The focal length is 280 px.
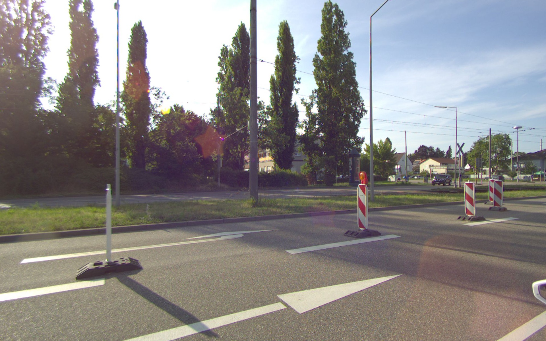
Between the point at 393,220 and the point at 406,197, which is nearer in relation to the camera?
the point at 393,220

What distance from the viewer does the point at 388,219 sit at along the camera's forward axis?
338 inches

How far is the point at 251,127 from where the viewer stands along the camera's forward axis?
35.8ft

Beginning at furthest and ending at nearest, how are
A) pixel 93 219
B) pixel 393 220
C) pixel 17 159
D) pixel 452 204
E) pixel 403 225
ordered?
pixel 17 159
pixel 452 204
pixel 393 220
pixel 403 225
pixel 93 219

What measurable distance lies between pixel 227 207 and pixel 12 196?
17828mm

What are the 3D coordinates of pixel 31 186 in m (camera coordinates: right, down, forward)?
(-17.38, 0.98, 19.99)

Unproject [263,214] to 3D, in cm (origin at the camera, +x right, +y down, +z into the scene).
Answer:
(-36, 123, 859)

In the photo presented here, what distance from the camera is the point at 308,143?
155ft

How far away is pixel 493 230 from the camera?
7.14 meters

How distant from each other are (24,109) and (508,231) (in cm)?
3021

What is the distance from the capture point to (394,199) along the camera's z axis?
12.7m

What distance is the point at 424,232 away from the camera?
685cm

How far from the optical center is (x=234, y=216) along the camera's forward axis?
821cm

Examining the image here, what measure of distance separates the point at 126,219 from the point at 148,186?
1895 cm

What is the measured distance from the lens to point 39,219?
7.06 m

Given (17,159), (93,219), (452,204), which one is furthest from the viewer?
(17,159)

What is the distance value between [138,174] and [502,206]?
25622 millimetres

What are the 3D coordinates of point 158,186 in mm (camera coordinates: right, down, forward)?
(-10489, 1188, 25234)

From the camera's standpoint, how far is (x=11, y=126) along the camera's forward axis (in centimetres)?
2467

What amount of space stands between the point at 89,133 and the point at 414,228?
39308mm

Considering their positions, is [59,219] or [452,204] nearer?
[59,219]

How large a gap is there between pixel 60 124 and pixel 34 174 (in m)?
5.44

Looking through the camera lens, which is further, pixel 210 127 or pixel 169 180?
pixel 210 127
